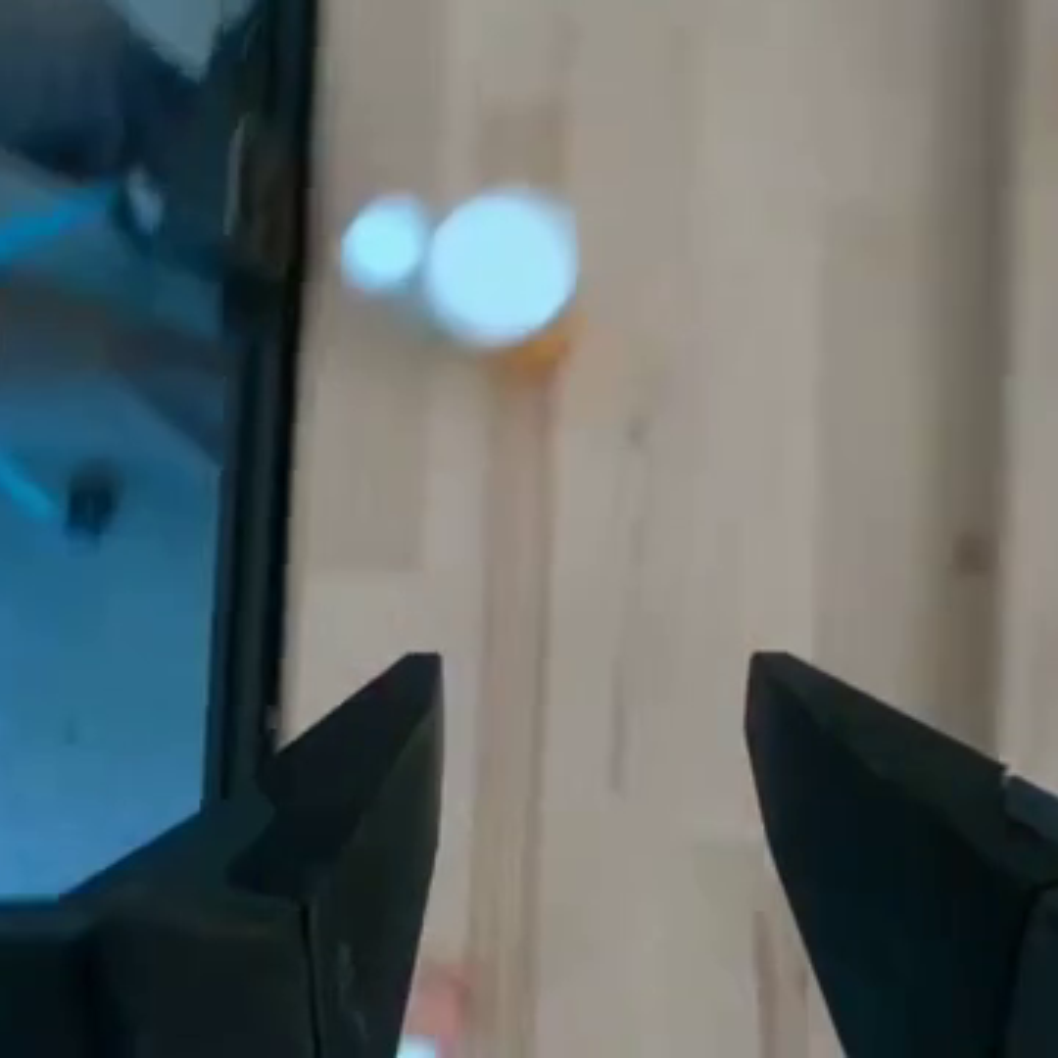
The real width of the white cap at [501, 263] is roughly 4.6 centimetres.
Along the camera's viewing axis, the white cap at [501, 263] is 28.7 centimetres out.
